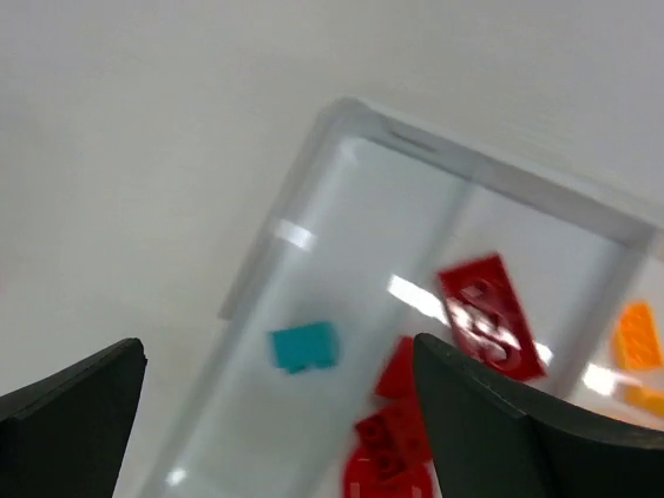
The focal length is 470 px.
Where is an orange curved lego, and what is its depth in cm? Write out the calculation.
Position in the image: (636, 339)
Endpoints: (629, 306), (642, 370)
Size in the image = sqrt((642 - 629)^2 + (370 - 306)^2) = 65 px
Actual size ≈ 3.0 cm
Depth = focal length * actual size / size in the image = 470 * 3.0 / 65 = 21.7 cm
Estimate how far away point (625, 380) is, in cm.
22.4
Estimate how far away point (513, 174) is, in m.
0.220
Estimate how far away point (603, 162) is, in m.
0.239
